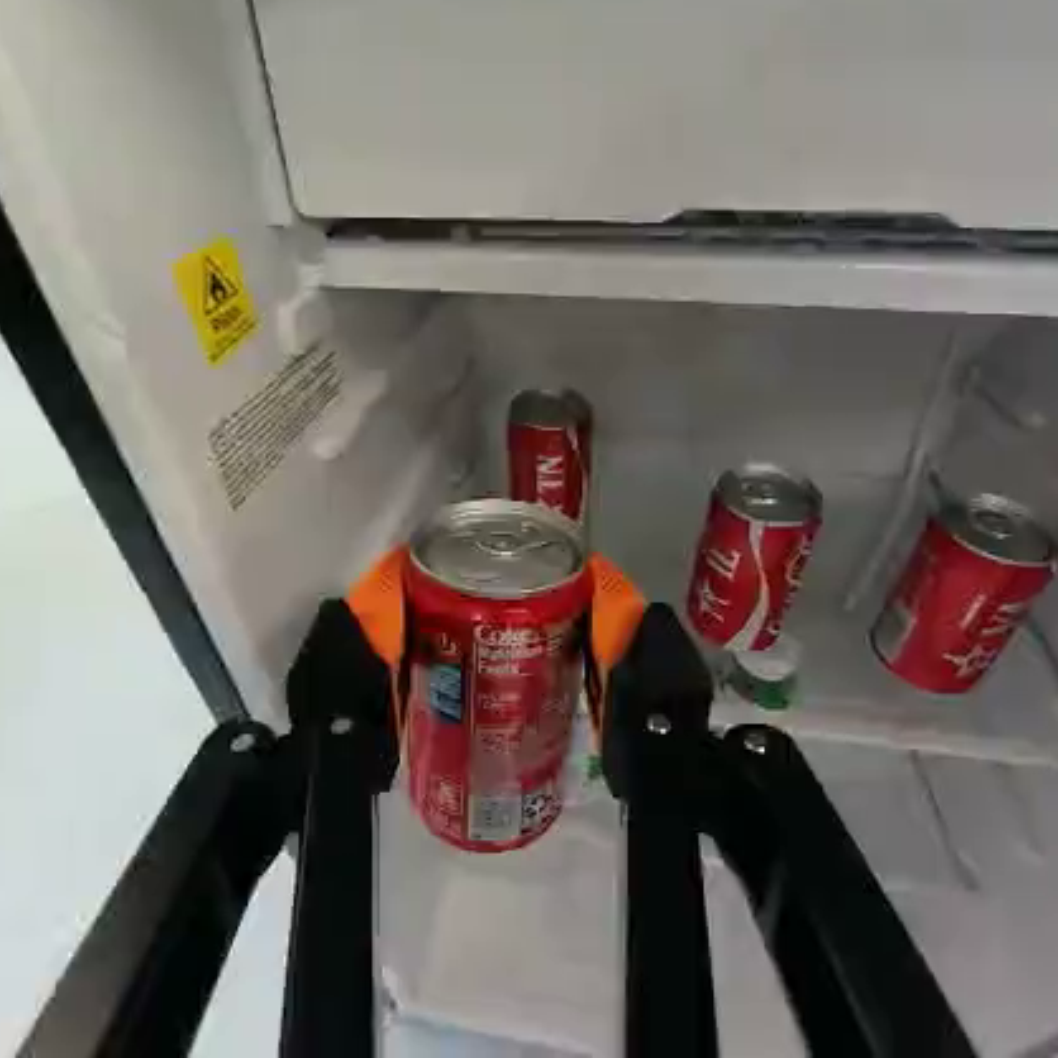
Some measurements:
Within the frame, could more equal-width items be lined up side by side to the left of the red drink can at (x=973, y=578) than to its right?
Yes
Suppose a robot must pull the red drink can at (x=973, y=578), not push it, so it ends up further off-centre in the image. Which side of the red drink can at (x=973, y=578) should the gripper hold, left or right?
Right
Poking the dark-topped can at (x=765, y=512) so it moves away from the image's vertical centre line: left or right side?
Left
